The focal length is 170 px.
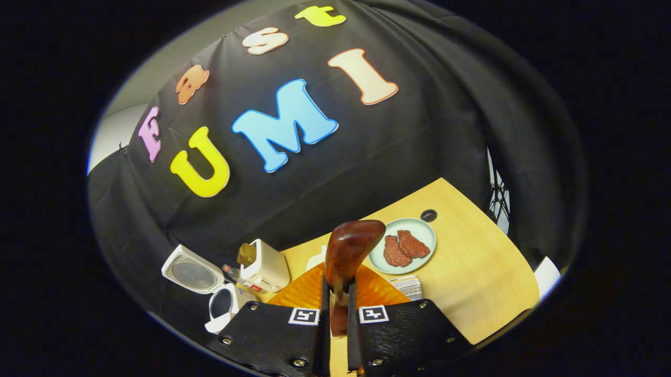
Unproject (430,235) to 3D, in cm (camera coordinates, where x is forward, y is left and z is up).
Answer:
(40.1, -26.1, -13.7)

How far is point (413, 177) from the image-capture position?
2.169 feet

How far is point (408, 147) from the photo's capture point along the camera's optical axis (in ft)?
1.955

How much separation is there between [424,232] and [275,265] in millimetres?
518

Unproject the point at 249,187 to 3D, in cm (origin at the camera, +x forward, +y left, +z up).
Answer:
(64.9, 36.7, 2.5)

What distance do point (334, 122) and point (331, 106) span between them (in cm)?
6.9

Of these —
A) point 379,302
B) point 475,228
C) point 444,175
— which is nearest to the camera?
point 379,302

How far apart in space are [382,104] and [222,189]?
30.27 inches

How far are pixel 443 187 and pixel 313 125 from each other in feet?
1.770

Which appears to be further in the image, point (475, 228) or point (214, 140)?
point (214, 140)

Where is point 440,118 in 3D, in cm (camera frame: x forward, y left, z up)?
(49.8, -39.7, 32.1)

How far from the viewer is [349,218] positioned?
29.90 inches

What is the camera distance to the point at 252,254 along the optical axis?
0.523 m

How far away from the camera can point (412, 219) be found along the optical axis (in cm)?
46.4

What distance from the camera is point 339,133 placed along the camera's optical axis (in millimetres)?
587

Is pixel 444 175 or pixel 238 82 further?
pixel 444 175

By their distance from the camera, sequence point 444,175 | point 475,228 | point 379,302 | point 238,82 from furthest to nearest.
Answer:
point 444,175 → point 238,82 → point 475,228 → point 379,302

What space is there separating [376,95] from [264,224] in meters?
0.784

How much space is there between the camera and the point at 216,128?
511 millimetres

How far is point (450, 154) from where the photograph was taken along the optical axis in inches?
21.93

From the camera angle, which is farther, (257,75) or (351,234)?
(257,75)

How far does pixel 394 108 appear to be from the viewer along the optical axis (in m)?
0.523

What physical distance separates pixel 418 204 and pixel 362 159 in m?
0.285
